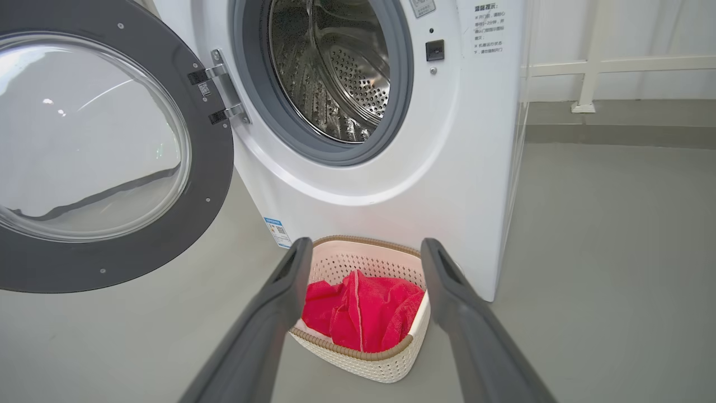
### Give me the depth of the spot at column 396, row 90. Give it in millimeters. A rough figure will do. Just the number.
390

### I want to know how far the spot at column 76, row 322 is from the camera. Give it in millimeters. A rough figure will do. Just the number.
822

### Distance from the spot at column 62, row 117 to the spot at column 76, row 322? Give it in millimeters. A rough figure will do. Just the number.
784

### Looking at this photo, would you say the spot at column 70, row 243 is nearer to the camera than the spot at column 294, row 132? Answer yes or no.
yes

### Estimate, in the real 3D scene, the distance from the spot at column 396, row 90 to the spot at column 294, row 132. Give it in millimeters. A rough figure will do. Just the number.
260

